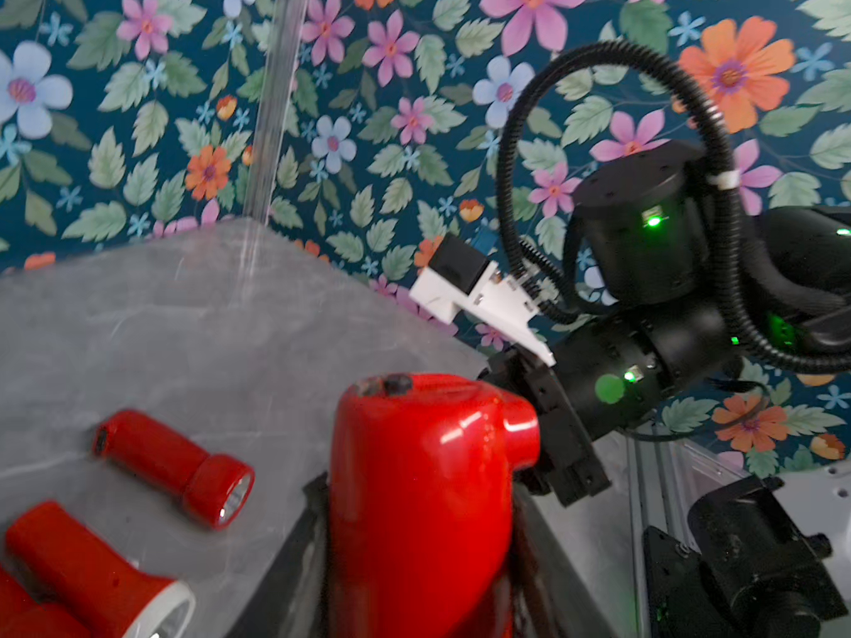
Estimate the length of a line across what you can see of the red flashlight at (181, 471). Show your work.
Actual size ≈ 12.7 cm
Endpoints: (98, 430), (244, 503)
Size in the image = √((244 - 98)² + (503 - 430)²) = 163 px
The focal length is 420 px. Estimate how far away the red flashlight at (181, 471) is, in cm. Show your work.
Distance from the camera = focal length × actual size / size in the image = 420 × 12.7 / 163 = 32.7 cm
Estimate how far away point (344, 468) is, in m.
0.074
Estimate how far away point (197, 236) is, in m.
0.656
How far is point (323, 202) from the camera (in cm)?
77.2
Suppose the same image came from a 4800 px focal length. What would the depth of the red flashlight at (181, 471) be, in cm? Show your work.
Distance from the camera = focal length × actual size / size in the image = 4800 × 12.7 / 163 = 374.0 cm
